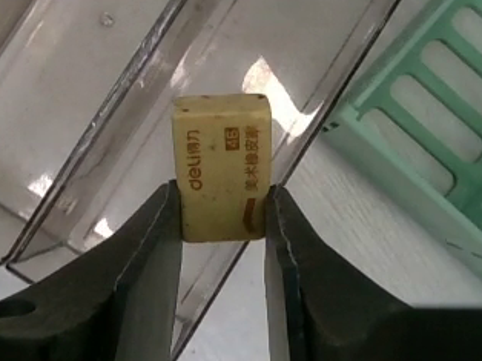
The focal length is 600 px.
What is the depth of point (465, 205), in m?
0.297
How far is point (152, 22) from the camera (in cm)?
31.0
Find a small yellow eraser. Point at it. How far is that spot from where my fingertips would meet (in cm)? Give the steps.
Where the fingertips would meet: pixel (225, 200), depth ≈ 14.9 cm
Small yellow eraser: pixel (221, 132), depth ≈ 13.6 cm
Ahead = object depth − fingertip depth = 13.6 − 14.9 = -1.3 cm
Right of the fingertips ≈ 0.0 cm
Down from the fingertips ≈ -1.7 cm
Straight-line distance = √(ahead² + right² + down²) = √((-1.3)² + 0.0² + (-1.7)²) = 2.1 cm
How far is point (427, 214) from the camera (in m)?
0.256
